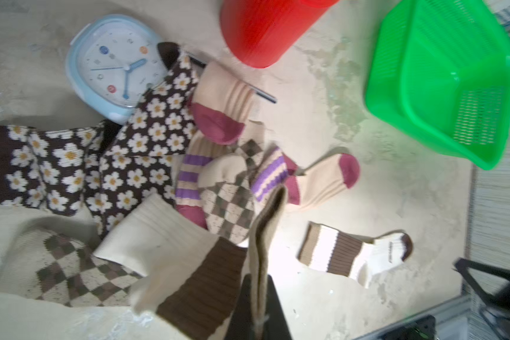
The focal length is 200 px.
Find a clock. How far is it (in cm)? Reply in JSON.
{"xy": [112, 64], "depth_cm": 20.0}
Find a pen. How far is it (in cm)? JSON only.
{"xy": [263, 93], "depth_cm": 29.9}
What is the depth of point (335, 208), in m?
0.37
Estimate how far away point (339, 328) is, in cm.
38.6
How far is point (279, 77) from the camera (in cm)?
31.1
